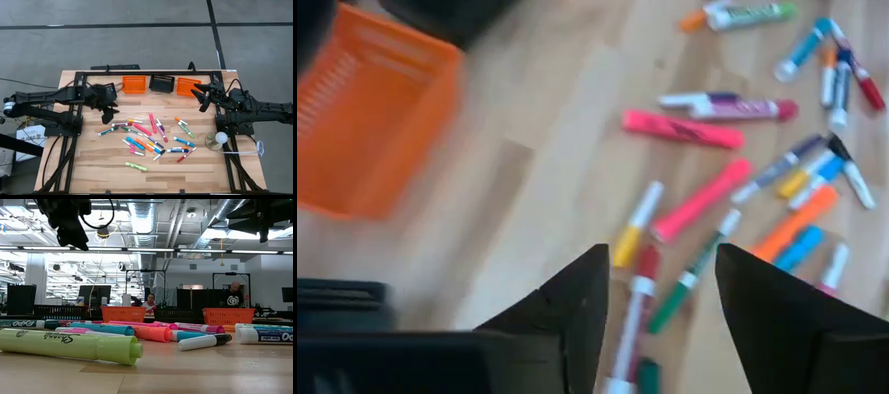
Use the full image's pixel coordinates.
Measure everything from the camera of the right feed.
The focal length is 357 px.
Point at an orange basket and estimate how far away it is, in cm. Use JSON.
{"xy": [364, 120], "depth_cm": 29.8}
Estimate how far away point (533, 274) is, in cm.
28.4
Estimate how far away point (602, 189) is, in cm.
32.0
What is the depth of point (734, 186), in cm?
34.7
